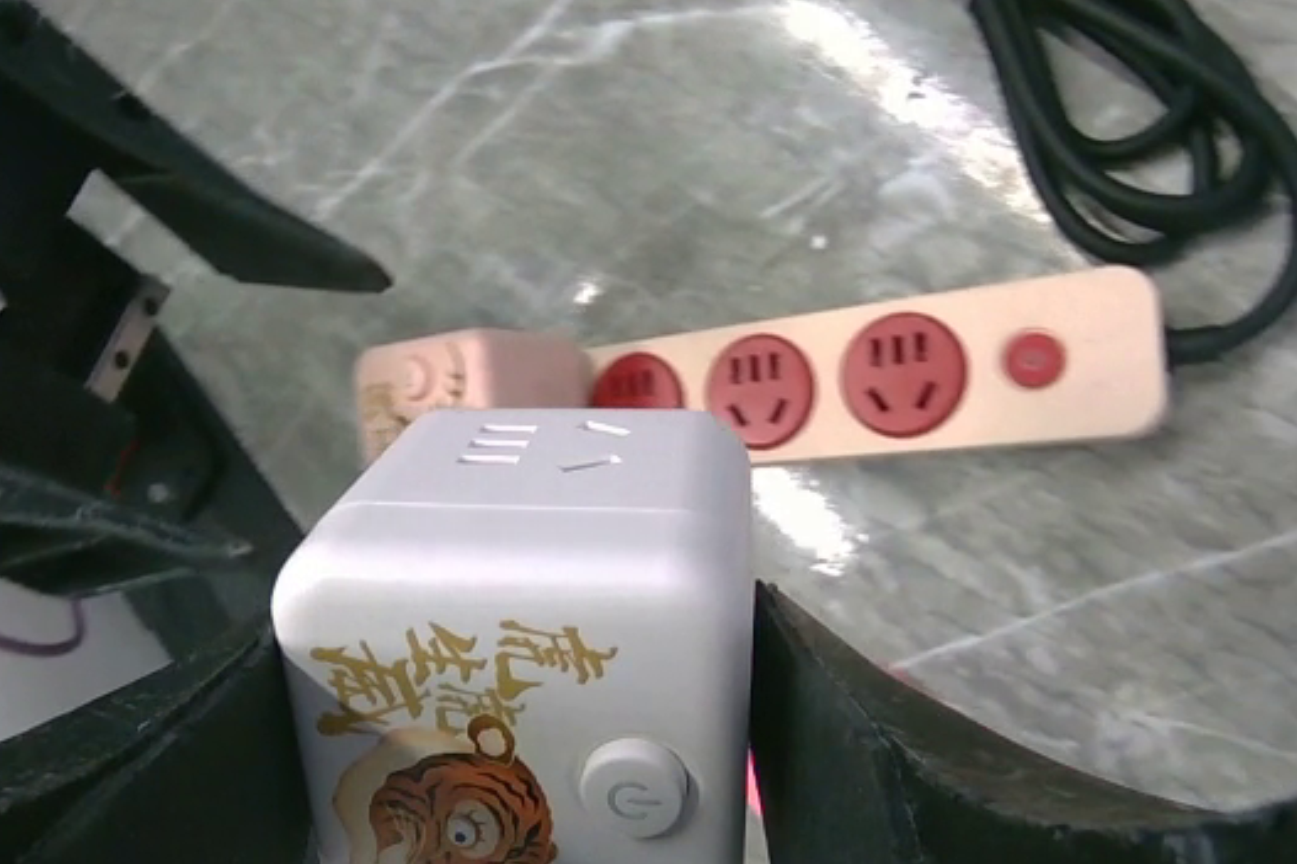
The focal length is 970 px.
What width must the gripper clear to close on the beige power strip near column 1049, row 360?
[A] 3 centimeters [B] 7 centimeters [C] 4 centimeters
[C] 4 centimeters
What's your best estimate of how long the beige power strip near column 1049, row 360 is?
[A] 47 centimeters [B] 17 centimeters [C] 28 centimeters
[B] 17 centimeters
depth from camera for the beige power strip near column 1049, row 360
[A] 118 centimeters [B] 71 centimeters [C] 43 centimeters [D] 26 centimeters
[D] 26 centimeters
